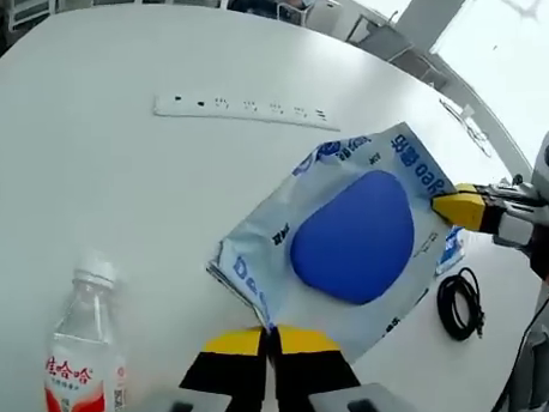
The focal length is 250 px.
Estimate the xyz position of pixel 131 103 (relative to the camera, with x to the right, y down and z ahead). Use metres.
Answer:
(-0.187, -0.136, 0.274)

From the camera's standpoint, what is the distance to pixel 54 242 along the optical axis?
0.158 m

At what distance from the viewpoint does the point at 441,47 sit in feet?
5.922

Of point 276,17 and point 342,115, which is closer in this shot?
point 342,115

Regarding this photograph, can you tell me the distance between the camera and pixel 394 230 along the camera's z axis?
17.0 cm

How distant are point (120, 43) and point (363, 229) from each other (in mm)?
527

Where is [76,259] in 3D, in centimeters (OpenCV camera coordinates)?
(-16.6, 4.3, 16.1)

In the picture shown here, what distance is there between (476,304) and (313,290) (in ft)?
1.143

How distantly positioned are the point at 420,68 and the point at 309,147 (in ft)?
6.944

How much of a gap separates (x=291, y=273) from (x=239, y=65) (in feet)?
1.347

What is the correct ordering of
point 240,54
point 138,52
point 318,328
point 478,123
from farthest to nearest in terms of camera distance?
point 478,123
point 240,54
point 138,52
point 318,328

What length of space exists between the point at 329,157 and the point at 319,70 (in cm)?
46.7

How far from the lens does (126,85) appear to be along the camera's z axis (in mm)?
290

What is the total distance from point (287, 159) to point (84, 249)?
24.5cm

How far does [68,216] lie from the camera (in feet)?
0.575

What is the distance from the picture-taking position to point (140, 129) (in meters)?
0.256

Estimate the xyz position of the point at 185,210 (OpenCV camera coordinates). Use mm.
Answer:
(-83, 3, 225)

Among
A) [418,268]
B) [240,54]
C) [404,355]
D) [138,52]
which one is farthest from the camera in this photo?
[240,54]

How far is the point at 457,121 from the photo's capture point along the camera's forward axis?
3.116 ft

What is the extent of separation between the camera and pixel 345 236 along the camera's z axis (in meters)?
0.157

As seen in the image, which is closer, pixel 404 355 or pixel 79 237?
pixel 79 237

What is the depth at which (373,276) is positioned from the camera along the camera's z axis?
155 millimetres

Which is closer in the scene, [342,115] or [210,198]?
[210,198]
